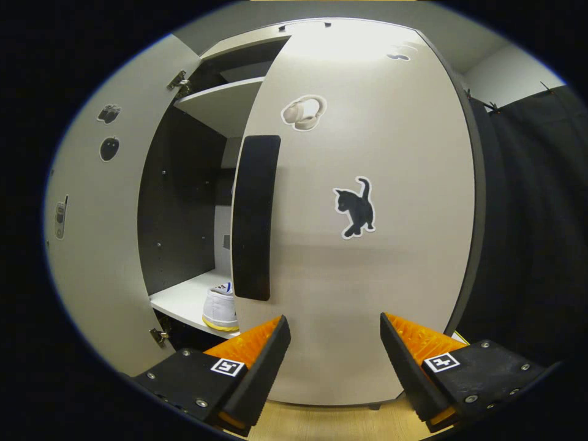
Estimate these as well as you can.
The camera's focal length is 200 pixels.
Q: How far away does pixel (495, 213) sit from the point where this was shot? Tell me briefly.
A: Pixel (495, 213) lies at roughly 49.9cm from the camera.
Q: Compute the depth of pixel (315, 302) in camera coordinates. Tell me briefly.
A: From the lens, pixel (315, 302) is about 18.7cm away.
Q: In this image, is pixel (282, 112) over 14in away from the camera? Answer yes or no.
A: no
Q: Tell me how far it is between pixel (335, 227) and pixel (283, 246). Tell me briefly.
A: Going straight from pixel (335, 227) to pixel (283, 246) covers 5.5cm.
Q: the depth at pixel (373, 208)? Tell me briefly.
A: Measured from the camera, pixel (373, 208) is 17.3cm away.
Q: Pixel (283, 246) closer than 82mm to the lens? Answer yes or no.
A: no
